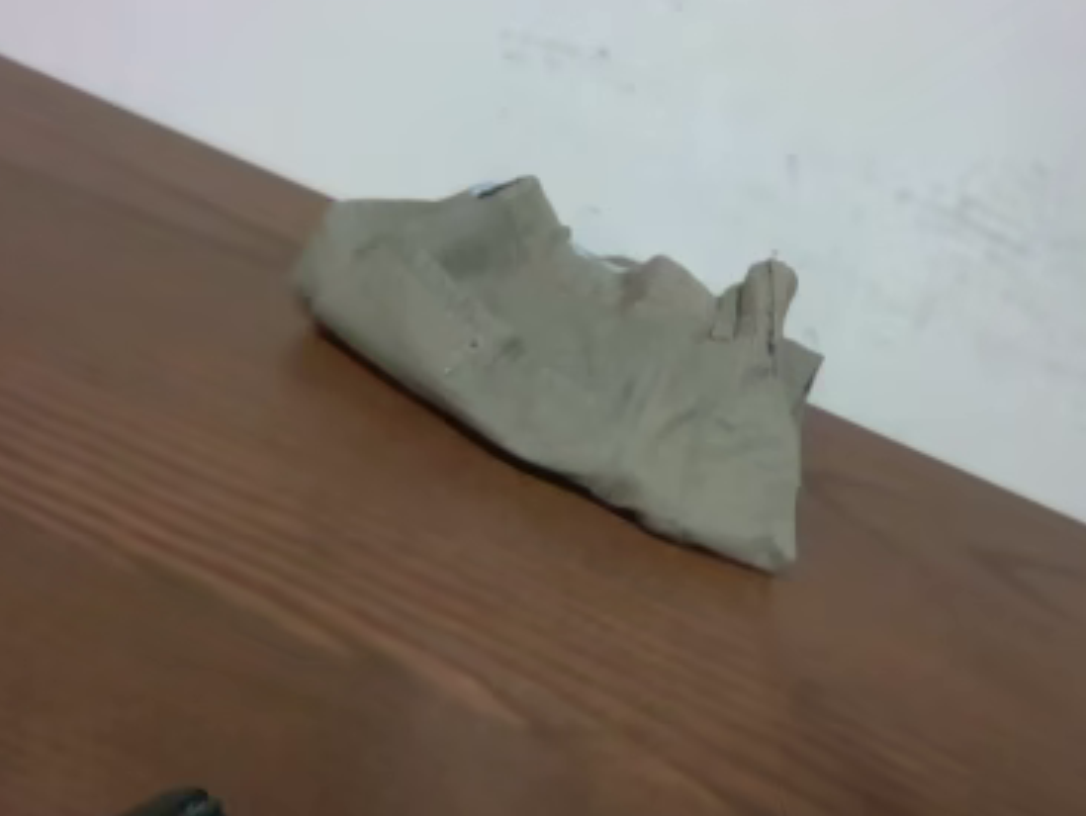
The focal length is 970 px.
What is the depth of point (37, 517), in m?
0.32
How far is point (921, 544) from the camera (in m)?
0.54
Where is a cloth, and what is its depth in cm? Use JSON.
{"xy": [633, 378], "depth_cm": 46.2}
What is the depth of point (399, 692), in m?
0.32
